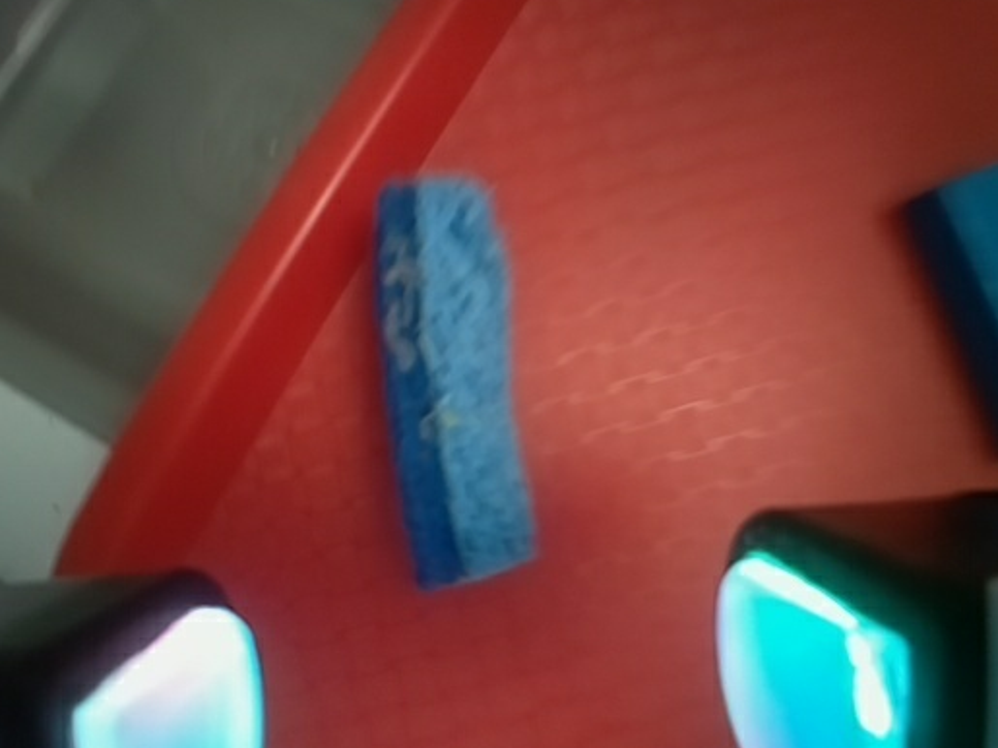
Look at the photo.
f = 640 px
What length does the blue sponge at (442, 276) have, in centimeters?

approximately 6.8 centimeters

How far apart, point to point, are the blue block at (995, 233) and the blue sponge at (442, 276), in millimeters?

approximately 115 millimeters

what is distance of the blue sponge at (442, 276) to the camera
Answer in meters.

approximately 0.109 meters

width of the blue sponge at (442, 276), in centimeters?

approximately 2.1 centimeters

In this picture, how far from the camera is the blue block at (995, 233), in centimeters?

approximately 12.6 centimeters

